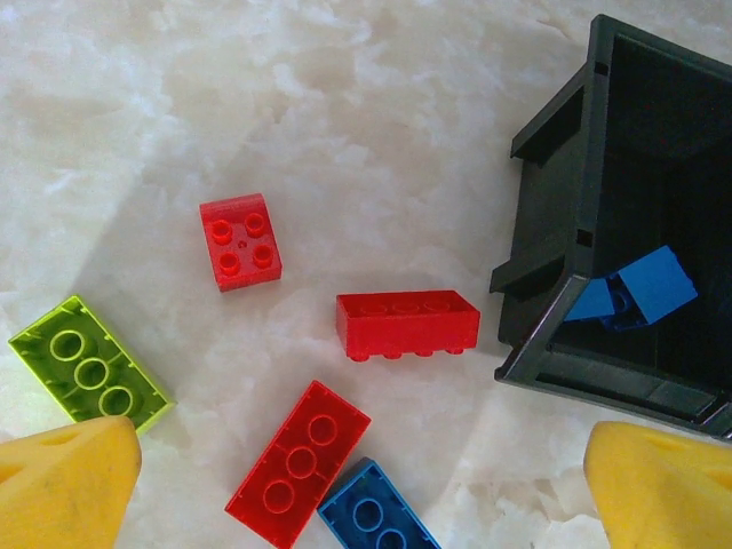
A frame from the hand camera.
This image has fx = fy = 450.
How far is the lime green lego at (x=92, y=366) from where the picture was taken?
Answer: 192 mm.
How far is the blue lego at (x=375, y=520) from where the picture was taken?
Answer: 193 mm.
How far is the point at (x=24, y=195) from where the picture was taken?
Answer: 221 mm.
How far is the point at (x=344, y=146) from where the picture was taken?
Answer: 263 mm.
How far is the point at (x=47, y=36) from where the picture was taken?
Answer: 246 mm.
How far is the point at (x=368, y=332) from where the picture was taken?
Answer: 202 mm.
